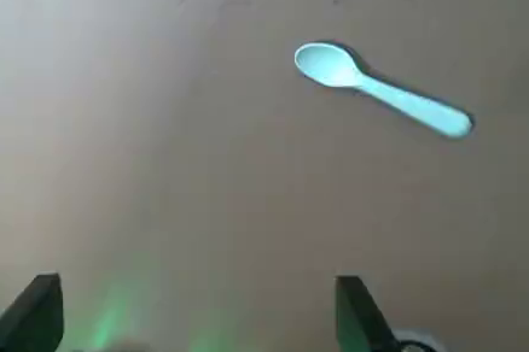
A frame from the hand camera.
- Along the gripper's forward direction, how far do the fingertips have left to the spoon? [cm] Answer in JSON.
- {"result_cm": 24.2}
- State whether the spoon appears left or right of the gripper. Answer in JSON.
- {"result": "right"}
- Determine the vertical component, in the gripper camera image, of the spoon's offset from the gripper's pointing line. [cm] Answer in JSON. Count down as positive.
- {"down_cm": -5.0}
